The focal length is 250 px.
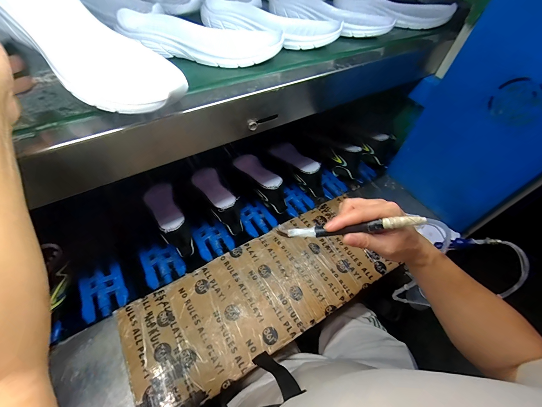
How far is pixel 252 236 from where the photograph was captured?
0.695 metres

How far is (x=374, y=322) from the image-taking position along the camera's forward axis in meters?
0.677

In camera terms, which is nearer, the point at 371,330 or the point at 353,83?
the point at 371,330

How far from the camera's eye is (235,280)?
0.579 meters

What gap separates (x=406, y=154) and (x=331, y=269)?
1.432 feet

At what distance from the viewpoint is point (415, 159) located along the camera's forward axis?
751mm

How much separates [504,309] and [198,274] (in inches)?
21.51

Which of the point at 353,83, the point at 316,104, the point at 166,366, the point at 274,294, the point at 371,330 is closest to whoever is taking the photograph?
the point at 166,366

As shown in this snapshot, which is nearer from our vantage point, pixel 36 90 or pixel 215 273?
pixel 36 90

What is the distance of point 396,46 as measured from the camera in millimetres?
575

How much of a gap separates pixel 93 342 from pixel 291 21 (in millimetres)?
765

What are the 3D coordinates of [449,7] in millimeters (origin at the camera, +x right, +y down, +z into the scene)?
(438, -480, 606)

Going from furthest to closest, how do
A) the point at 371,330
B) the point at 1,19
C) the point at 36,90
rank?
the point at 371,330, the point at 36,90, the point at 1,19

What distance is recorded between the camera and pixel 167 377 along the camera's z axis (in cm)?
46.6

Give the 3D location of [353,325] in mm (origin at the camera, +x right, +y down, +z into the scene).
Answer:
(223, 327, 665)

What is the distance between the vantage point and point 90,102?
281mm

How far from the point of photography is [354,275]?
2.007ft

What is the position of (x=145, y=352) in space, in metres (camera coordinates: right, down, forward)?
(-0.248, 0.293, 0.487)

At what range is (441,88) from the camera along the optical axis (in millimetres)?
610

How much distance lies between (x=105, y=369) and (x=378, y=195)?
80.3 centimetres

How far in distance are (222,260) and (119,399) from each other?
0.310 meters

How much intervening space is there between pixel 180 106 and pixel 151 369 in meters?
0.482

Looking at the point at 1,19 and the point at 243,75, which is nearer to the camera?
the point at 1,19
